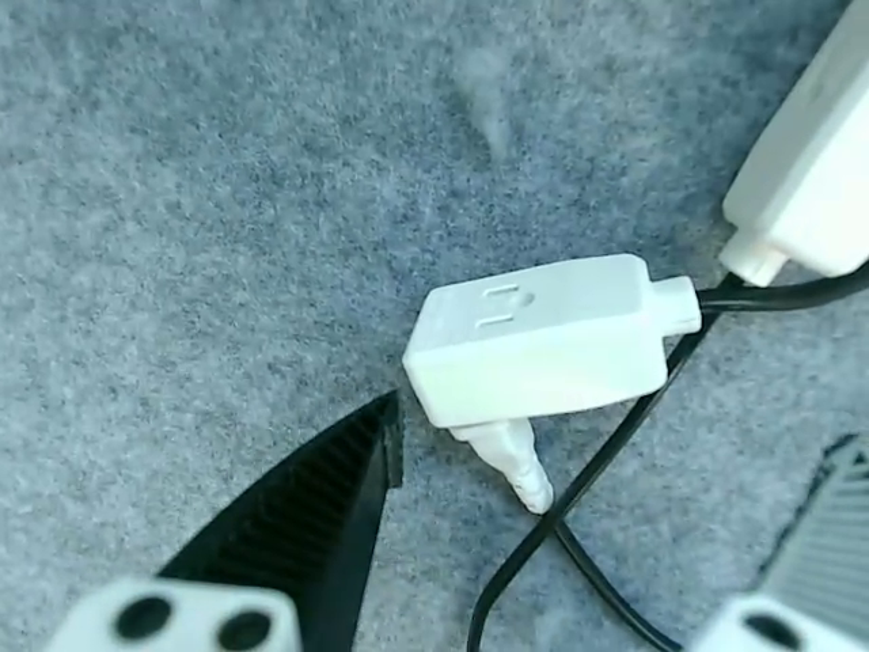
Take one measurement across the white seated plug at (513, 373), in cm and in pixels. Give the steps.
Real size ≈ 5.4 cm
Opposite edges: (455, 438), (622, 254)
Size in pixels = √((622 − 455)² + (438 − 254)²) = 248 px
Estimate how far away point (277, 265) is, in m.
0.168
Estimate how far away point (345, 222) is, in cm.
16.2
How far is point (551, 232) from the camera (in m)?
0.154
